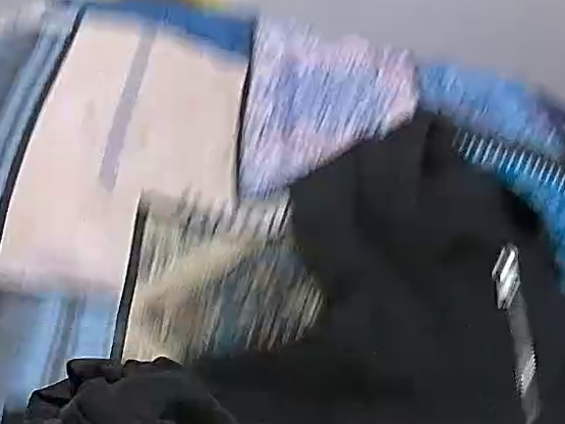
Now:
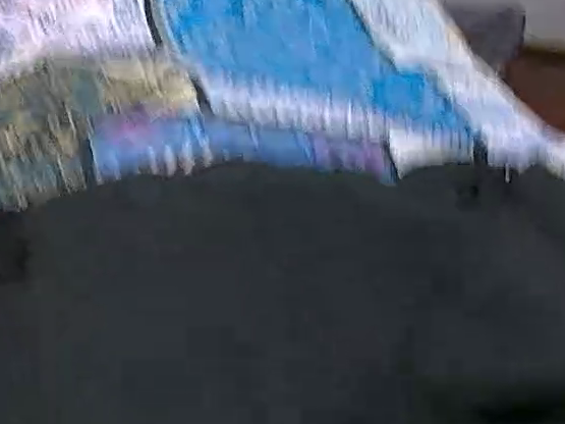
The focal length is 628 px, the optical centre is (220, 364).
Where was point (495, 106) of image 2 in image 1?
out of view
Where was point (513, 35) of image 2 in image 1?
out of view
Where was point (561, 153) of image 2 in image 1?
out of view
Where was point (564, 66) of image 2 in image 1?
out of view
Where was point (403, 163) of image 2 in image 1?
out of view
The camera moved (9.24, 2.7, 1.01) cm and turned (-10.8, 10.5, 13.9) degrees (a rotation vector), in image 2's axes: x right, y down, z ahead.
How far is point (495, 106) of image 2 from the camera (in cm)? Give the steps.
In image 1: out of view, so can't triangulate
Estimated depth: about 51.9 cm
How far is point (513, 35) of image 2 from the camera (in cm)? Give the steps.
In image 1: out of view, so can't triangulate
Estimated depth: about 131.6 cm
